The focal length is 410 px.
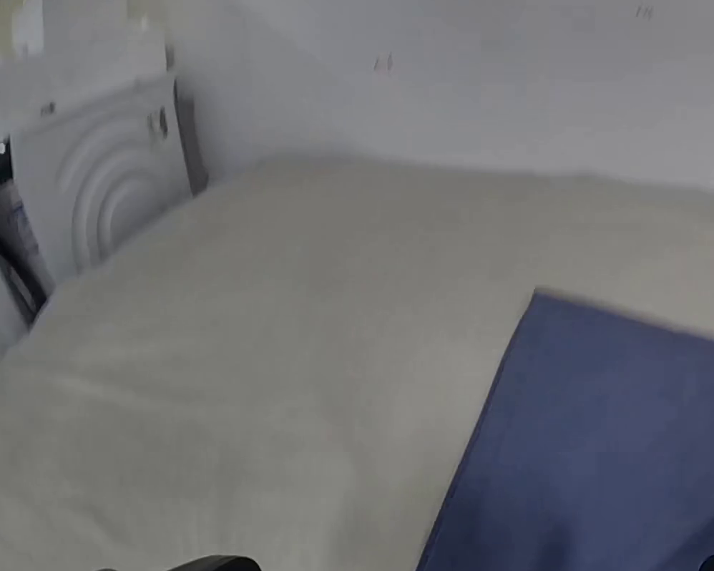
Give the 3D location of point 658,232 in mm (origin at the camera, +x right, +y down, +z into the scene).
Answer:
(522, -119, 584)

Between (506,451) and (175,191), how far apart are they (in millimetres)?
1166

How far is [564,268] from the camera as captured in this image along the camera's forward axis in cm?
50.2

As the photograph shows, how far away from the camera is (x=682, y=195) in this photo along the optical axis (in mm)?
763

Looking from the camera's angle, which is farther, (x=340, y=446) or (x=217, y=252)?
(x=217, y=252)

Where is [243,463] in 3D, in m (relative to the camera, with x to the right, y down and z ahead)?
(-0.104, 0.144, 0.321)

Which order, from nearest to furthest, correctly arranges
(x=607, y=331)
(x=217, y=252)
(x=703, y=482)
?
(x=703, y=482), (x=607, y=331), (x=217, y=252)

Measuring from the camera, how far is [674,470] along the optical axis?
228 millimetres

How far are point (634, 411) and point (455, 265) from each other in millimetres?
304

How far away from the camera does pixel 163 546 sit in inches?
10.39

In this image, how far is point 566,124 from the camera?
35.71 inches

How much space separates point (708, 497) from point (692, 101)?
1.035 m

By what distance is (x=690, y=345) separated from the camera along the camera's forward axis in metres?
0.335

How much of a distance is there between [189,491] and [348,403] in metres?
0.163

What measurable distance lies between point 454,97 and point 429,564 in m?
1.035

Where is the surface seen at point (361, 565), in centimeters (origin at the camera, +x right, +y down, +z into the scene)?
(-0.8, 18.6, 23.2)

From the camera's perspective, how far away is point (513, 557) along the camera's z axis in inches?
8.36

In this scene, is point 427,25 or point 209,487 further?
point 427,25

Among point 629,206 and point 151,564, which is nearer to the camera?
point 151,564

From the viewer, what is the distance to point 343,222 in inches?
27.87

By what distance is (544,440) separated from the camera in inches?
11.24

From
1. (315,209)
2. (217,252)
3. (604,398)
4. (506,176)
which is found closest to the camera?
(604,398)

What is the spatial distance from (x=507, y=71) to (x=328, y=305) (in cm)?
80.1
